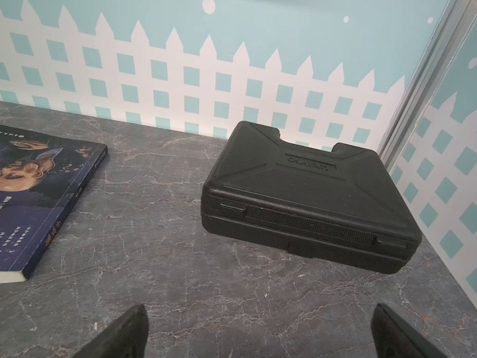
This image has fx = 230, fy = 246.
fingertips to the thick black plastic case at (303, 200) under 30 cm? Reply YES or NO. YES
fingertips to the dark blue book at (13, 176) under 17 cm? Reply YES or NO. NO
